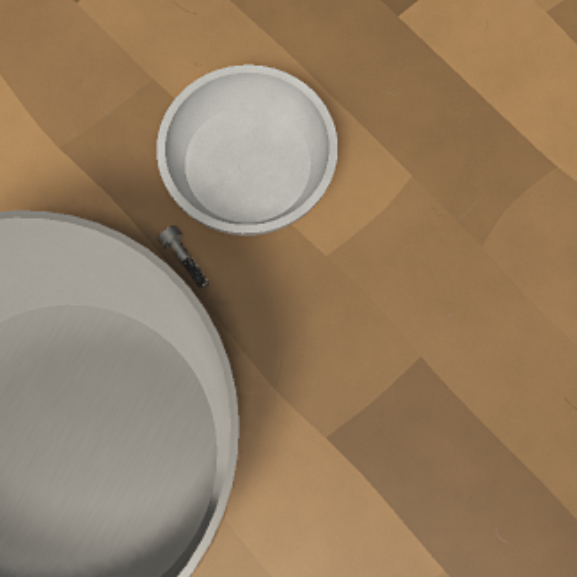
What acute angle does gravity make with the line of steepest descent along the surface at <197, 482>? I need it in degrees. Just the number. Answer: 90
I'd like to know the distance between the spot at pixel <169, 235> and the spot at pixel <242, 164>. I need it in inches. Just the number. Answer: 2.0
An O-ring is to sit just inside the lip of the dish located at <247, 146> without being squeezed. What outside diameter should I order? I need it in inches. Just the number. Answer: 3.0
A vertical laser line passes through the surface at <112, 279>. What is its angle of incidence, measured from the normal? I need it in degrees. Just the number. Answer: 83
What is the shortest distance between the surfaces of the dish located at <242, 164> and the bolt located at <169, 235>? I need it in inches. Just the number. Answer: 0.3
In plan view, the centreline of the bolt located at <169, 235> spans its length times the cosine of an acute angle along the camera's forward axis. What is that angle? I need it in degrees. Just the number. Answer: 40
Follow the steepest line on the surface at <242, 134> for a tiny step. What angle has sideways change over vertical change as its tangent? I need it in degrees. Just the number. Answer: 90
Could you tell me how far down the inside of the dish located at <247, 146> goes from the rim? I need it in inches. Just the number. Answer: 0.8
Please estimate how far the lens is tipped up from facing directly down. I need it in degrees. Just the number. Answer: 15
